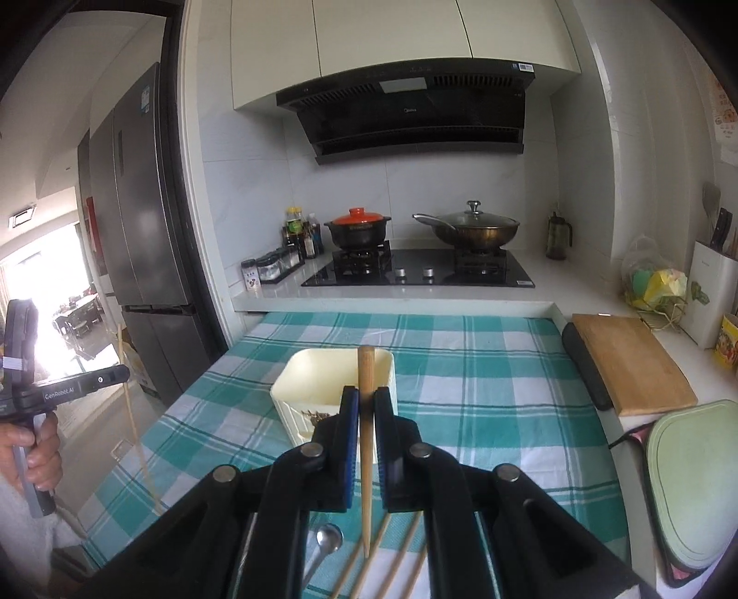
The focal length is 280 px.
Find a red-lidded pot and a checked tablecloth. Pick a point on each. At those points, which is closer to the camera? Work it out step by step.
Red-lidded pot: at (358, 228), depth ≈ 96.2 cm
Checked tablecloth: at (485, 396), depth ≈ 47.4 cm
Depths: 47.4 < 96.2
Closer to the camera: checked tablecloth
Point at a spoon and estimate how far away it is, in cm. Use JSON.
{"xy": [326, 542], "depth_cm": 26.6}
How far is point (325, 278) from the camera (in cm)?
100.0
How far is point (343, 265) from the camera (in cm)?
103.5
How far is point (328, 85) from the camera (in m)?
0.708
